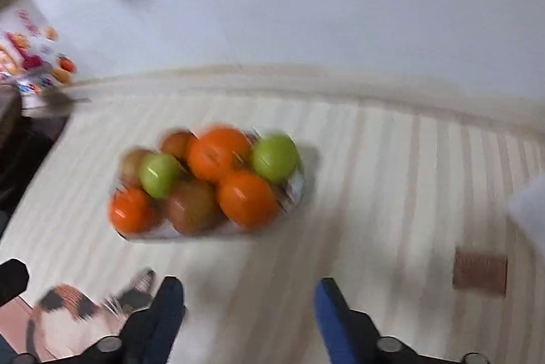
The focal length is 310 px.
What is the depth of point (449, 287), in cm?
27.5
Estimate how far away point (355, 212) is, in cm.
35.3
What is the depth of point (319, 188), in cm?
38.3
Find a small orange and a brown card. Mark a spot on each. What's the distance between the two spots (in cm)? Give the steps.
Small orange: pixel (245, 198), depth ≈ 32.9 cm
Brown card: pixel (477, 270), depth ≈ 27.3 cm
Gap across the image ≈ 27.2 cm
Depth gap = 32.9 - 27.3 = 5.6 cm
Total distance = √(gap across the image² + depth gap²) = √(27.2² + 5.6²) = 27.8 cm
